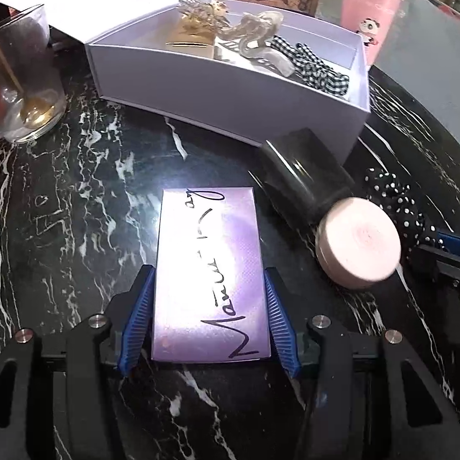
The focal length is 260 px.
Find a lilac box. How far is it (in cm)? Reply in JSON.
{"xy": [211, 316], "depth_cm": 10.1}
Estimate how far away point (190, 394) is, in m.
0.094
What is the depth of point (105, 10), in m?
0.192
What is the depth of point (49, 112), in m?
0.181
